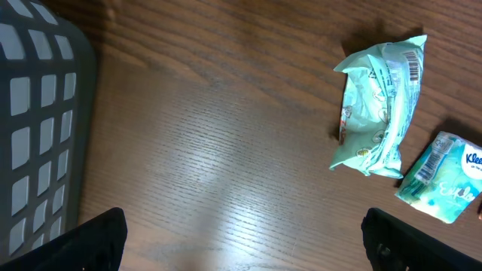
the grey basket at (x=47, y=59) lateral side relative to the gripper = left
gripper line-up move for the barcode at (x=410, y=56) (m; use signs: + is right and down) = [0.133, -0.045]
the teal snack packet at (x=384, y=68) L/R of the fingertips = right
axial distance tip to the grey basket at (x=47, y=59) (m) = 0.094
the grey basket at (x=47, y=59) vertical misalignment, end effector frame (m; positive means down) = -0.047
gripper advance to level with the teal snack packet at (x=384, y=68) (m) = 0.115
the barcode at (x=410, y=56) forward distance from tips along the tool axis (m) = 0.128
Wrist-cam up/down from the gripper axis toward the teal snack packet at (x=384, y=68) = up
